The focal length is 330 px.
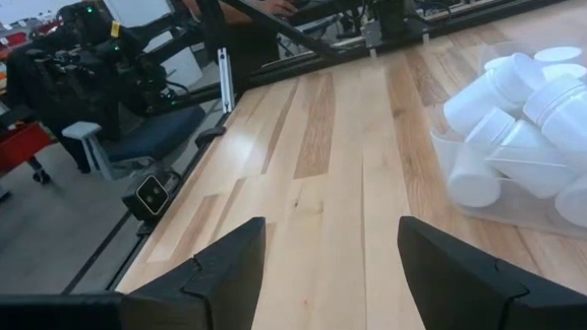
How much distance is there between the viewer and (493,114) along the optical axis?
25.6cm

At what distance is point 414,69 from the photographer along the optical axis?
1.883ft

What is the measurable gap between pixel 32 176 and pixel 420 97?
463.3cm

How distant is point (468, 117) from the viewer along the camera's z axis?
28.0 centimetres

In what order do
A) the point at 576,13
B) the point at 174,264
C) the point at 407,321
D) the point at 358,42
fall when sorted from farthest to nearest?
the point at 358,42 → the point at 576,13 → the point at 174,264 → the point at 407,321

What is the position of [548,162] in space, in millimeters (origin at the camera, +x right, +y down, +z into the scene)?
(181, -1, 227)

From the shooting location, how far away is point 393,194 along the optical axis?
13.16 inches

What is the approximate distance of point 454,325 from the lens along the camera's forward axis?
72mm

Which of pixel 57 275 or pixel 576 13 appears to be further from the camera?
pixel 57 275

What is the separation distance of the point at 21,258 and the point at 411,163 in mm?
2926

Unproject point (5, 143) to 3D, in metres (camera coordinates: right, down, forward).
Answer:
(-2.137, -0.158, 2.488)

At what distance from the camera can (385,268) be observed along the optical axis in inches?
10.47

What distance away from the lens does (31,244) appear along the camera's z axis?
2478 millimetres

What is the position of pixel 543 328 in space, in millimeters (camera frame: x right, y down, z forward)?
(38, 25, 48)

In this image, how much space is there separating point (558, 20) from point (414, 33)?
0.769ft

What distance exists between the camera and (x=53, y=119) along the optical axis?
1587 mm

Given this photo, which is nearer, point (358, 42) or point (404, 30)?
point (404, 30)

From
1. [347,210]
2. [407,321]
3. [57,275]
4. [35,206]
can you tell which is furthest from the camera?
[35,206]

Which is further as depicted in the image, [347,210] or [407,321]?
[347,210]

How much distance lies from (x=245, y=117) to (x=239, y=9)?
245 millimetres

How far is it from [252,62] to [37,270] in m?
2.253

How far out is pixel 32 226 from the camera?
272.7 cm

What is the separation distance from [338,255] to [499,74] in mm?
201
